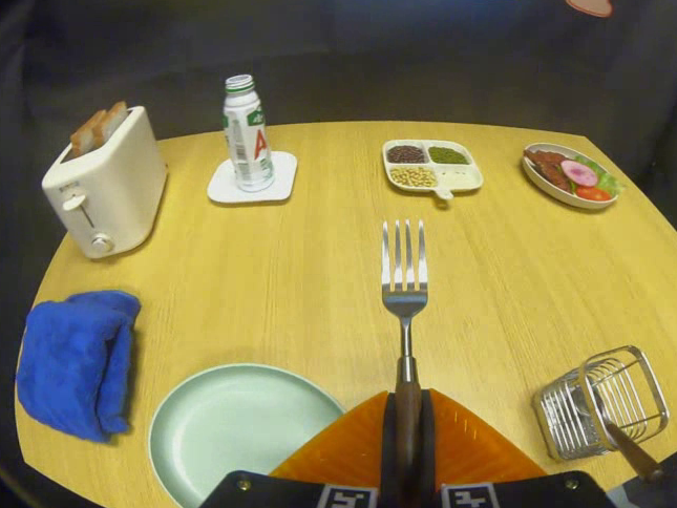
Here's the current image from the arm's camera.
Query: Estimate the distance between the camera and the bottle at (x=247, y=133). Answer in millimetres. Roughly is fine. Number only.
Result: 408
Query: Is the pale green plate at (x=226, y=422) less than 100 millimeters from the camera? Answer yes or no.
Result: no
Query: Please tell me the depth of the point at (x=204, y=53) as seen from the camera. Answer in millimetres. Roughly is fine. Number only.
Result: 489
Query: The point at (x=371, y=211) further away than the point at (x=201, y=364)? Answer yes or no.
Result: yes
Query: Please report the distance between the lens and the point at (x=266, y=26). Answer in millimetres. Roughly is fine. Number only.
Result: 460
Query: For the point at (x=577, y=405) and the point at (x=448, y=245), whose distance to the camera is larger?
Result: point at (x=448, y=245)
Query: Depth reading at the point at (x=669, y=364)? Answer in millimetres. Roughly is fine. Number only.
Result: 239
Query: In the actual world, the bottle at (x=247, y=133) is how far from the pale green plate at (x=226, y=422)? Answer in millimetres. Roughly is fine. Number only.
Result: 379
